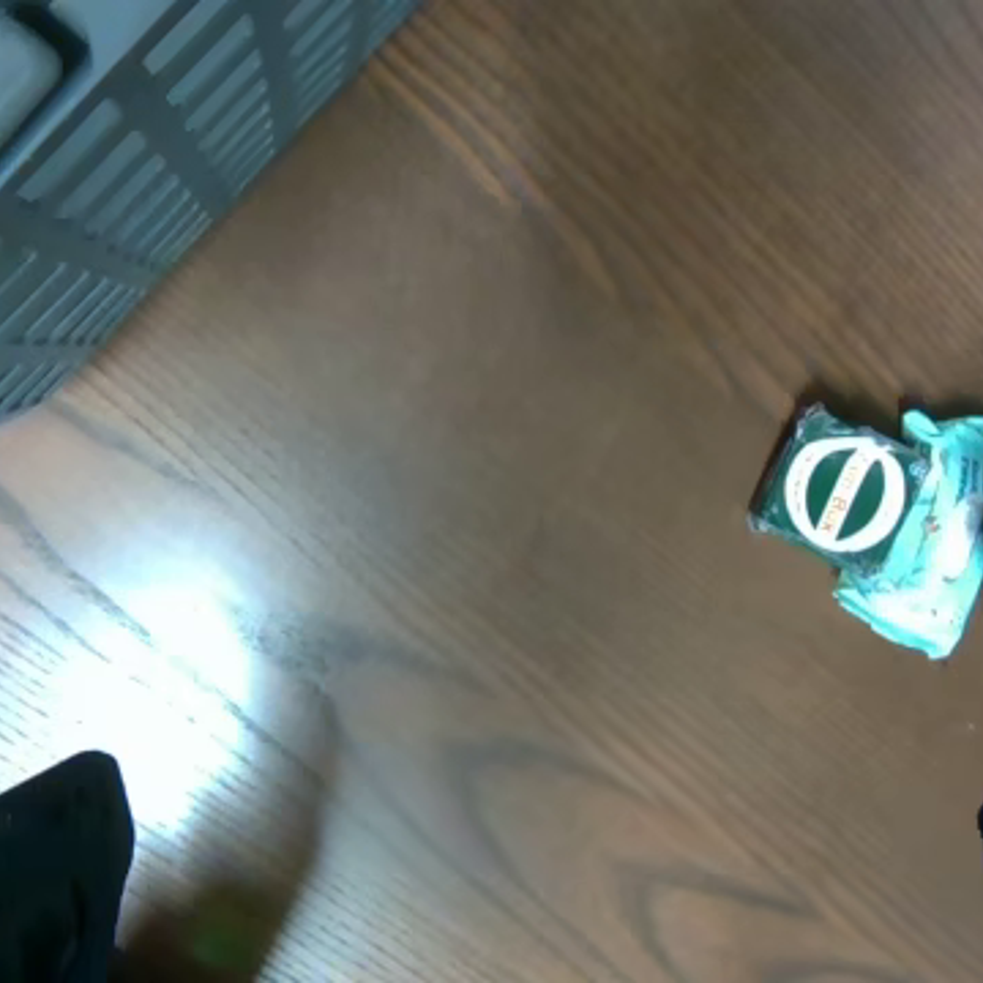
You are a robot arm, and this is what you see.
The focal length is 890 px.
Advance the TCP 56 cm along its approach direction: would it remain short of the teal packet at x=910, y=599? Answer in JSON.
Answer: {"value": false}
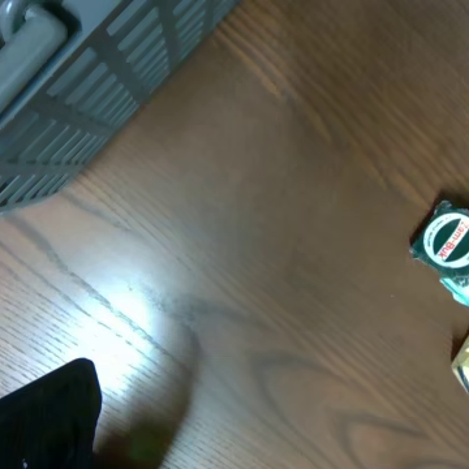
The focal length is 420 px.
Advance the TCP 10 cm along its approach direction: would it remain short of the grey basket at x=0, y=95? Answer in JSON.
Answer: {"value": false}
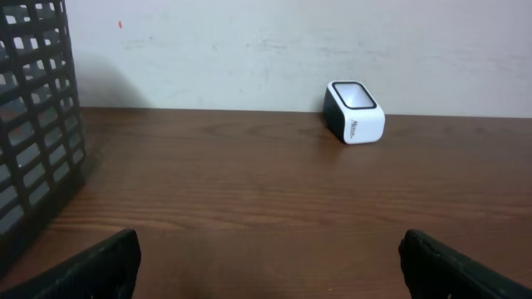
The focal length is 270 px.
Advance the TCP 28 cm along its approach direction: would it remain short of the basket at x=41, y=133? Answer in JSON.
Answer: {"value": false}
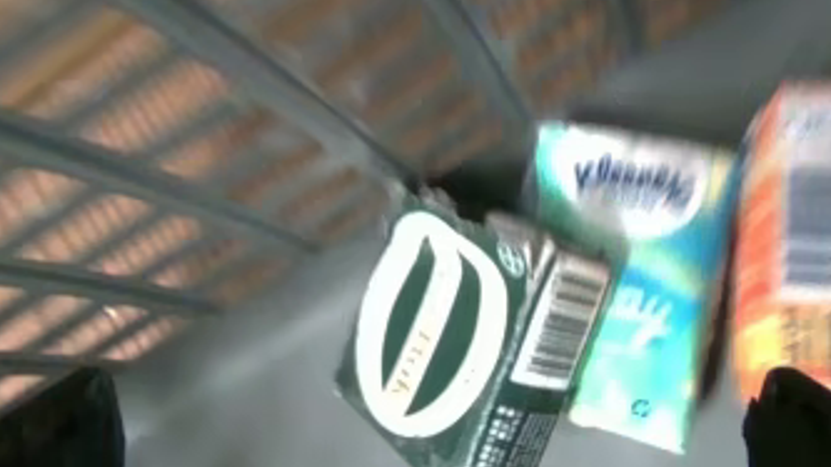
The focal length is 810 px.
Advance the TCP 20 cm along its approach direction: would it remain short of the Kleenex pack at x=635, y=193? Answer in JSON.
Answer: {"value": false}
